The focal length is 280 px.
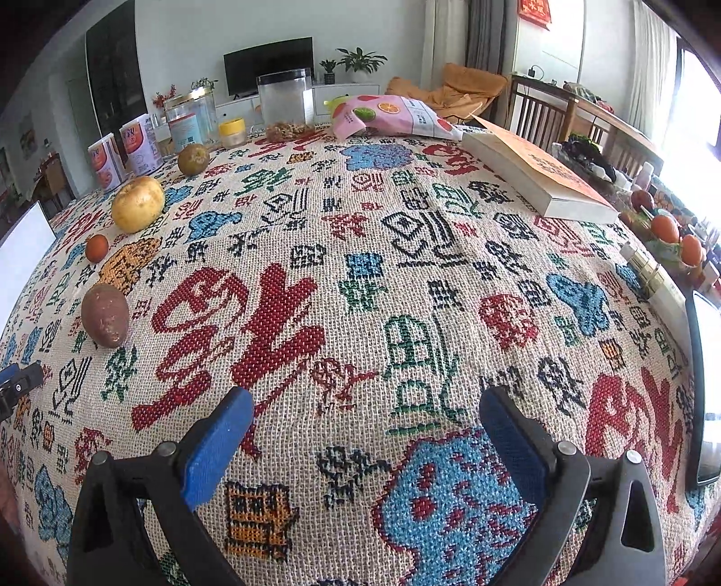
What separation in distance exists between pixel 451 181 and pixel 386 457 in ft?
0.849

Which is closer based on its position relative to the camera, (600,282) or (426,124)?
(600,282)

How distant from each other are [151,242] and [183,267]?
3.36 inches

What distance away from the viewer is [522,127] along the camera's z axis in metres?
1.480

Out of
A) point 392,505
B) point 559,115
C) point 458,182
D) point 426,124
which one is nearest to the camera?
point 392,505

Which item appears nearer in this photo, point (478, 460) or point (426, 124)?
point (478, 460)

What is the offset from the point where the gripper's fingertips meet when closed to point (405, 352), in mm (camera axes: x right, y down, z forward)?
(19, -15, 8)

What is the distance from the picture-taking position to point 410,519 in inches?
3.37

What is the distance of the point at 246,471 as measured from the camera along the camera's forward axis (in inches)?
3.87

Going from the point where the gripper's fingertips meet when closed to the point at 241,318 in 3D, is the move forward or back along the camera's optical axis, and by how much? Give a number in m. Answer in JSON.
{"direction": "forward", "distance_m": 0.021}

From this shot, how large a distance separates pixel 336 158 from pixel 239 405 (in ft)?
0.970

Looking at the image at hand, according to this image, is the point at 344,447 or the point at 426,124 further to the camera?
the point at 426,124

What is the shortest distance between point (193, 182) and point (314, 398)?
33.5 cm

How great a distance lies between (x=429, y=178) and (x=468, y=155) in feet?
0.426

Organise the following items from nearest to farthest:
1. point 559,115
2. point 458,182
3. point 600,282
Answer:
1. point 600,282
2. point 458,182
3. point 559,115

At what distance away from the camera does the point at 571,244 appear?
198 mm

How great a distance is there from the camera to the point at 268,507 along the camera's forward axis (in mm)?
89

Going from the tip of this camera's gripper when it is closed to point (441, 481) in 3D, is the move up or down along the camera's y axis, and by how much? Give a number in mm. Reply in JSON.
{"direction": "down", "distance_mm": 34}

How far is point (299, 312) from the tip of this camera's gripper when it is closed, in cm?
5.7

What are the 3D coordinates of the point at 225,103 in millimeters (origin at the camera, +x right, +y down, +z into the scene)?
(-1370, -2035, 1908)

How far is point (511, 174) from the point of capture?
0.843ft

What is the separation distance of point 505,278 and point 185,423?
20.7cm

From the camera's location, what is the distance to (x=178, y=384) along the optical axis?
123 mm

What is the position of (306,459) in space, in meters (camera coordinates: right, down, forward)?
(-0.025, 0.063, 0.104)

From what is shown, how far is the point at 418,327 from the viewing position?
146 millimetres

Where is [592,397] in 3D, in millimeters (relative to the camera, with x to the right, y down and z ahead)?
(130, 50, 112)

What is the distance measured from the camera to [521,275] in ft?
0.561
